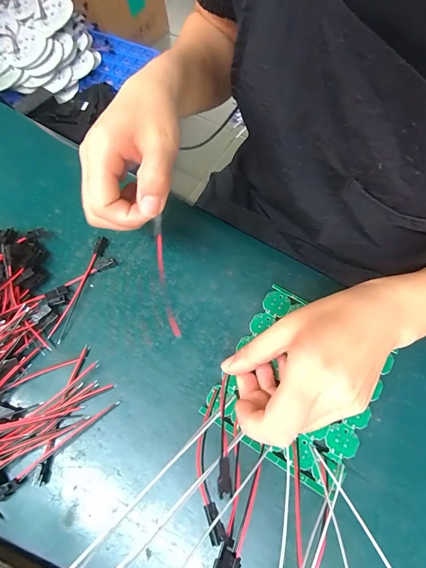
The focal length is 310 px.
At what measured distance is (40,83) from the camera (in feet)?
2.764

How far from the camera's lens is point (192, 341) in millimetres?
264

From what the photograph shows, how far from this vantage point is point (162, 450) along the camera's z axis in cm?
23.6

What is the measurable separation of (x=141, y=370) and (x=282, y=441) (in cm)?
13.2

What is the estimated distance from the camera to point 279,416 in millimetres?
169

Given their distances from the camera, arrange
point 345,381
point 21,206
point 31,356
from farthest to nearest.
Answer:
1. point 21,206
2. point 31,356
3. point 345,381

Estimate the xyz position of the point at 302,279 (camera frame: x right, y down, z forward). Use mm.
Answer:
(80, -4, 280)

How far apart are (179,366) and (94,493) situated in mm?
107

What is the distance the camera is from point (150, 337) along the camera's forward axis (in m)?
0.267

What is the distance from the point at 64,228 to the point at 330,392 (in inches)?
11.01

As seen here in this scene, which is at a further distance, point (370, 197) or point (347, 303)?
point (370, 197)

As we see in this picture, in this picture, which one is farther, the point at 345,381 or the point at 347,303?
the point at 347,303

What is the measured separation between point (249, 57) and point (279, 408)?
251mm

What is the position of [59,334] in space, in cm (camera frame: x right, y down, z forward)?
(-13.3, 4.4, 27.0)

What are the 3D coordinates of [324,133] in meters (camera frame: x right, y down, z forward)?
(0.087, -0.118, 0.244)

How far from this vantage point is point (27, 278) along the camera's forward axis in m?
0.274

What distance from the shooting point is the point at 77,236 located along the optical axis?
0.306 m

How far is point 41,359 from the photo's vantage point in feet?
0.857

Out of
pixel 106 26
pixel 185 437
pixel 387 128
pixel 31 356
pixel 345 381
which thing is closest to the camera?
pixel 345 381

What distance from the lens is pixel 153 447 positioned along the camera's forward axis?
236 millimetres

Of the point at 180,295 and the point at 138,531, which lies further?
the point at 180,295

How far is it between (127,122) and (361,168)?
0.580 feet
